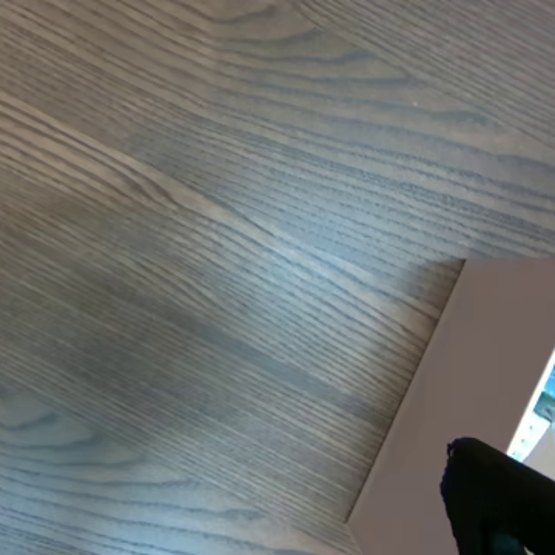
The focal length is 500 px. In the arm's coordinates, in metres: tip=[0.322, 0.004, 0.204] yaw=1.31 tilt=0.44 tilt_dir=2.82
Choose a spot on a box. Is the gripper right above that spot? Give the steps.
Box: pixel (518, 299)
Spot straight below the gripper: (192, 328)
Offset right in the picture ≈ 0.159 m
Offset up in the picture ≈ 0.023 m
Picture right, in the arm's axes = (cos(yaw), sin(yaw)) = (cos(1.31), sin(1.31)) = (0.258, 0.966)
Picture up, in the arm's axes = (-sin(yaw), cos(yaw)) = (-0.966, 0.258)
Move = offset right · picture right + offset up · picture up = 0.159 · (0.258, 0.966) + 0.023 · (-0.966, 0.258) = (0.019, 0.160) m
Target = tip + move = (0.322, 0.004) + (0.019, 0.160) = (0.341, 0.164) m
Length of the move = √(0.019² + 0.160²) = 0.161 m
Lined up (within 0.02 m)? 0.161 ≥ 0.02, so no
